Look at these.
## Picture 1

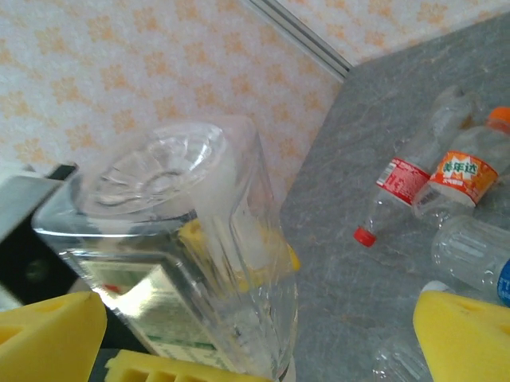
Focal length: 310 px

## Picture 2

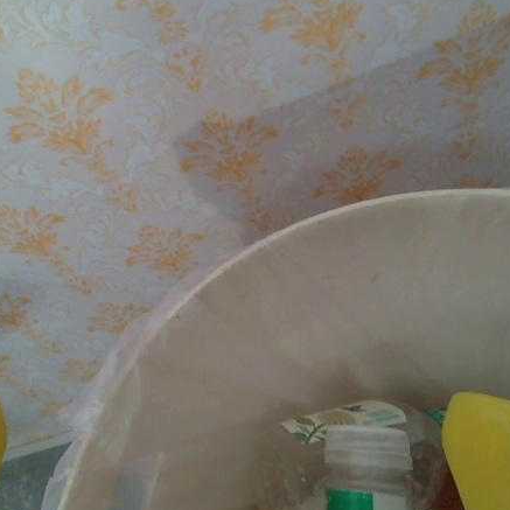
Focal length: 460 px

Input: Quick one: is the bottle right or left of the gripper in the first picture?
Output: right
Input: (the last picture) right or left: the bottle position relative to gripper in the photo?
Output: right
